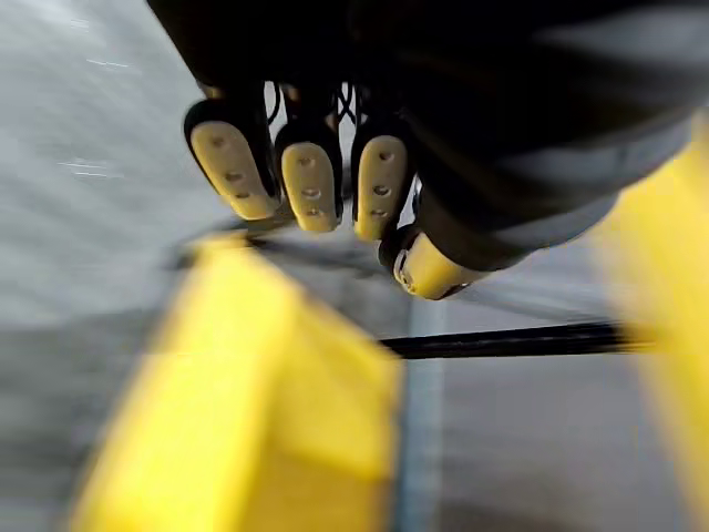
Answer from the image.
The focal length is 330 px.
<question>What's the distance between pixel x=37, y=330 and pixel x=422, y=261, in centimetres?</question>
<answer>63.5 cm</answer>
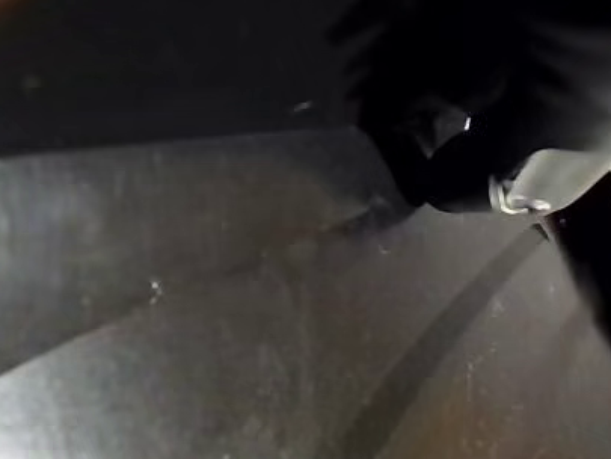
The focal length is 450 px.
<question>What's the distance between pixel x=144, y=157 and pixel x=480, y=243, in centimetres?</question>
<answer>10.4 cm</answer>
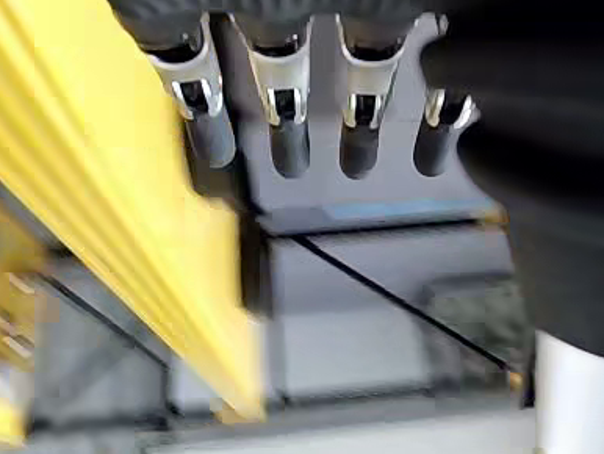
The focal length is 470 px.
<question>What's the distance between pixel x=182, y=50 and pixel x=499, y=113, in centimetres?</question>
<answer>7.9 cm</answer>
